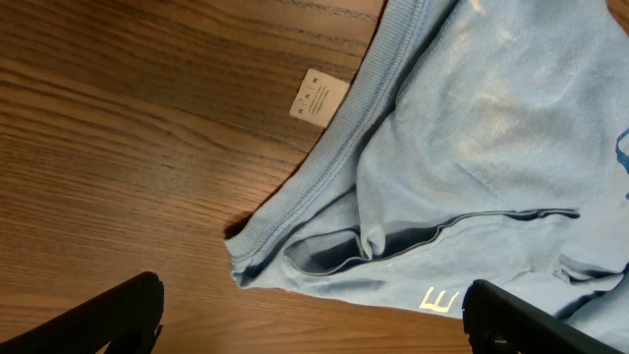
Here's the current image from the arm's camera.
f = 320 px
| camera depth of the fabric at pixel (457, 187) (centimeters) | 20 |
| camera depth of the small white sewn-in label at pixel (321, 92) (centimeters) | 16 |
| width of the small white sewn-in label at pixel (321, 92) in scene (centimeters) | 2 |
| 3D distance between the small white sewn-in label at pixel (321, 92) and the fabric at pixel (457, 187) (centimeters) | 10 |
